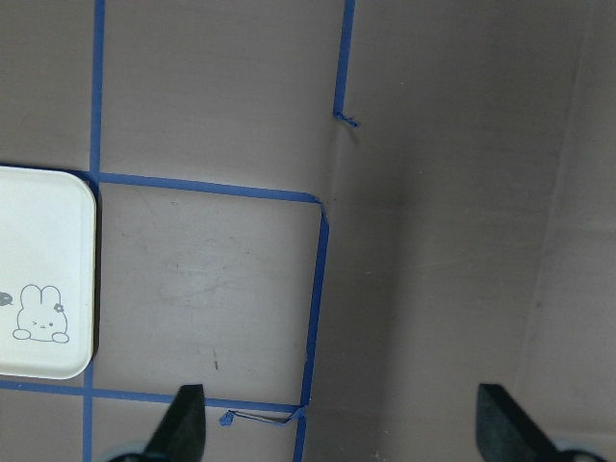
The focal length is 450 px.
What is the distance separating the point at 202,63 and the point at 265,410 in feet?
1.244

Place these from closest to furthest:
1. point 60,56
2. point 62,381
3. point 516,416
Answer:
point 516,416 → point 60,56 → point 62,381

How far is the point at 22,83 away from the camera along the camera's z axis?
0.437 m

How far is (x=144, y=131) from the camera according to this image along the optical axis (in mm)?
449

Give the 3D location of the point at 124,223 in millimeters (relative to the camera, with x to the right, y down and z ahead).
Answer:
(-195, -7, 464)

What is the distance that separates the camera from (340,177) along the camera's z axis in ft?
1.517

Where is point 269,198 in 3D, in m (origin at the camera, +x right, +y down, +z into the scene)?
(-0.045, -0.033, 0.464)

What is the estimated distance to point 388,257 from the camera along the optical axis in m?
0.478

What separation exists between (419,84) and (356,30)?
82 millimetres

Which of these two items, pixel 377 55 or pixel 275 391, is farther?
pixel 275 391

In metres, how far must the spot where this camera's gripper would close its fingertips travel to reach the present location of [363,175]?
0.326

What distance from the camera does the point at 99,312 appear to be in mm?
479

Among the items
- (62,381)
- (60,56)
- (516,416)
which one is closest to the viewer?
(516,416)

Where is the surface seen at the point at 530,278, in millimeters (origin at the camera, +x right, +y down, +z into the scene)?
(240, 53, 488)

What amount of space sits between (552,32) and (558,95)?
2.47 inches

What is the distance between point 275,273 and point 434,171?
0.199m

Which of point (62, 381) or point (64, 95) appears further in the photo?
point (62, 381)

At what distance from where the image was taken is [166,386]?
0.496 m

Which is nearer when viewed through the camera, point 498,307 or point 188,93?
point 188,93

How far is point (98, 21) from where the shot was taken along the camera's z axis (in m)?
0.430

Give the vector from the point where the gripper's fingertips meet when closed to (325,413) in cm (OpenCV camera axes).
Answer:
(0.4, 15.0, 34.6)

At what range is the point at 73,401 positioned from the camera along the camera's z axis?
1.626ft

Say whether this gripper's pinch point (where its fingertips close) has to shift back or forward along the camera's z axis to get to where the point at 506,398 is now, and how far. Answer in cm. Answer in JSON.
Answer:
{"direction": "back", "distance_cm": 2.8}

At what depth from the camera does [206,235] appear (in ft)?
1.537

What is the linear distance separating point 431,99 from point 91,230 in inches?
14.72

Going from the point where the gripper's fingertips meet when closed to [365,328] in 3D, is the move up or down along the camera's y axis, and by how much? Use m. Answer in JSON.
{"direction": "down", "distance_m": 0.050}

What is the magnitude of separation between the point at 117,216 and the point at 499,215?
15.80 inches
